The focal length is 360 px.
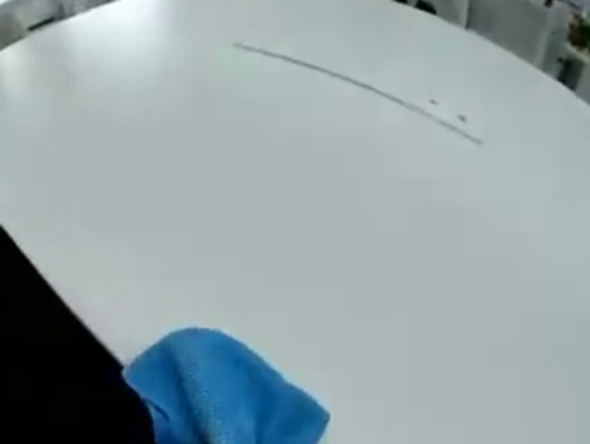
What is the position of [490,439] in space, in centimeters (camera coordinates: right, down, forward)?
(9.9, 9.2, 13.1)

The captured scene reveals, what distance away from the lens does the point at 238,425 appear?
3.79 inches

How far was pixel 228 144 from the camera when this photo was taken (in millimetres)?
248

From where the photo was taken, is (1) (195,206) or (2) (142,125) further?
(2) (142,125)

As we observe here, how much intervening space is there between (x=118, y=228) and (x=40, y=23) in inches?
202.05

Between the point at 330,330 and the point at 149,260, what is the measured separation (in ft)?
0.32

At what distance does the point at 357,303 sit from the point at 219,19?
493 millimetres

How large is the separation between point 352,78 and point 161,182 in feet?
0.78

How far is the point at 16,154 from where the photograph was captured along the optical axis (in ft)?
0.76

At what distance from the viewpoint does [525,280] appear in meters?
0.20

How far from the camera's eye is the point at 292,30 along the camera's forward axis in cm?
46.7

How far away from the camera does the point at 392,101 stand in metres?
0.34

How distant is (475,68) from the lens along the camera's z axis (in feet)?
1.65

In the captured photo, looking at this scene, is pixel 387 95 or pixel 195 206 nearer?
pixel 195 206

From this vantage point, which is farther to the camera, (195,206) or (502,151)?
(502,151)

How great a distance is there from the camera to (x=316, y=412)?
11.9 cm

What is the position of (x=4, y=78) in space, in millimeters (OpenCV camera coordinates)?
(-377, -228, 359)

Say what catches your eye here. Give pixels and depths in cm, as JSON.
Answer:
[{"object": "blue cloth", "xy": [221, 401], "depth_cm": 10.1}]
